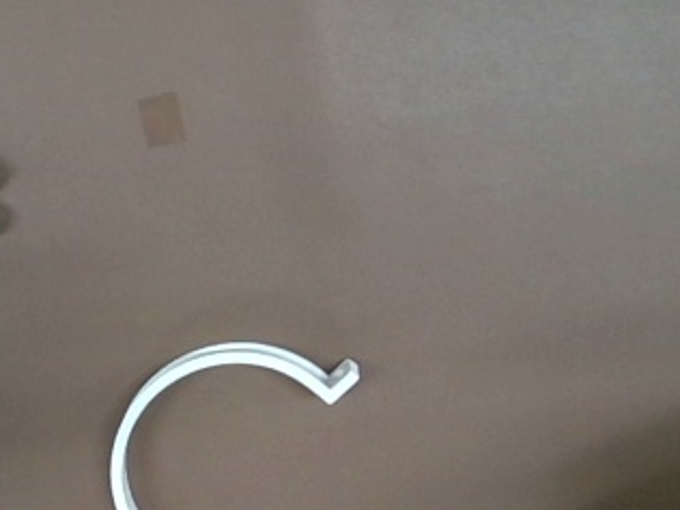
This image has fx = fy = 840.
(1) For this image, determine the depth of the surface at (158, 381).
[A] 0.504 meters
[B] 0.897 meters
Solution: A
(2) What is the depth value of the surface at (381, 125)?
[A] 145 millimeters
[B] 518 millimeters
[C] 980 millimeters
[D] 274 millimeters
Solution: B
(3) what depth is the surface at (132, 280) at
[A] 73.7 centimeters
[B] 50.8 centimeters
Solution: B
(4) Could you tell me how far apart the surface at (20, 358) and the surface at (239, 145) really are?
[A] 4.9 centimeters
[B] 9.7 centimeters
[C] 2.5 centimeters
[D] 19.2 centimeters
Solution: D
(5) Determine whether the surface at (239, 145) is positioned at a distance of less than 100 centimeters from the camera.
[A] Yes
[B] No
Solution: A
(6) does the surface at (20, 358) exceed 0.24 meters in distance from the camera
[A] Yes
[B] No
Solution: A
